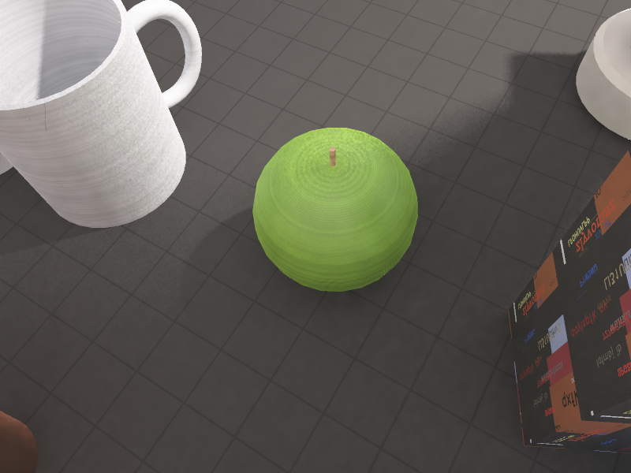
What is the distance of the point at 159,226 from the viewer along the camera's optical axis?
0.989 ft

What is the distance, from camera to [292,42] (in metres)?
0.373

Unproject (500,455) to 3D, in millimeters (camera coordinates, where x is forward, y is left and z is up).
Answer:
(232, -84, -99)

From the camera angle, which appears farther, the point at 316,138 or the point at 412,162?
the point at 412,162

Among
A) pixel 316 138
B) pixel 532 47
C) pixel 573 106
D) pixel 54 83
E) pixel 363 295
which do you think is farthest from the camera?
pixel 532 47

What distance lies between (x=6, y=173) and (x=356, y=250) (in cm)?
24.4

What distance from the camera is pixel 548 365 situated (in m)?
0.207

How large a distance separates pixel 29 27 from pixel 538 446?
331 mm

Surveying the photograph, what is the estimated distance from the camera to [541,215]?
0.291 metres

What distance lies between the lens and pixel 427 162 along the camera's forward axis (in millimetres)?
314

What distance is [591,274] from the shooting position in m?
0.171

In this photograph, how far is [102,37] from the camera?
28.7 cm

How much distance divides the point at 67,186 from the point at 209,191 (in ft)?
0.259

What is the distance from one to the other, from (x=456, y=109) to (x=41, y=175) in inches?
9.75

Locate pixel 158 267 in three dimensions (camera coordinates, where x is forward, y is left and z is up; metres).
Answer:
(0.288, 0.088, -0.018)

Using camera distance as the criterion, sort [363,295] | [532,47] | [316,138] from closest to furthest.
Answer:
1. [316,138]
2. [363,295]
3. [532,47]

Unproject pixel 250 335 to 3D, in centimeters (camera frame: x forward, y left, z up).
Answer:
(26.6, 3.4, -5.1)

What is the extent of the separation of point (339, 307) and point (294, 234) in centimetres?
6.5

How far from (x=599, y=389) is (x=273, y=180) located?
0.487ft

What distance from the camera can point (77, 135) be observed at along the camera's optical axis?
239 mm

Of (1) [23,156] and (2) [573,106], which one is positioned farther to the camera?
(2) [573,106]

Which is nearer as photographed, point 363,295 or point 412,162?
point 363,295

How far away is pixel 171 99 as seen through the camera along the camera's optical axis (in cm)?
31.6
